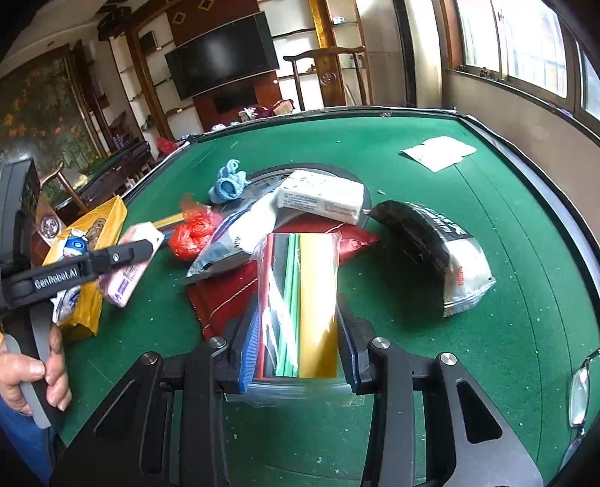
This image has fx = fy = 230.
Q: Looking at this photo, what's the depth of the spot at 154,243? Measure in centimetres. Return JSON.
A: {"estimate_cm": 17.4}
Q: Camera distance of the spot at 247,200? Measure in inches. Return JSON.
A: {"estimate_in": 12.3}
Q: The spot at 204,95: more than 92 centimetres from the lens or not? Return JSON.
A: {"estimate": true}
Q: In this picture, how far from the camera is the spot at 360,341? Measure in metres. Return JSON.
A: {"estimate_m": 0.077}
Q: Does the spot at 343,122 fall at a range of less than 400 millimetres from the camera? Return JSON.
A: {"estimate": false}
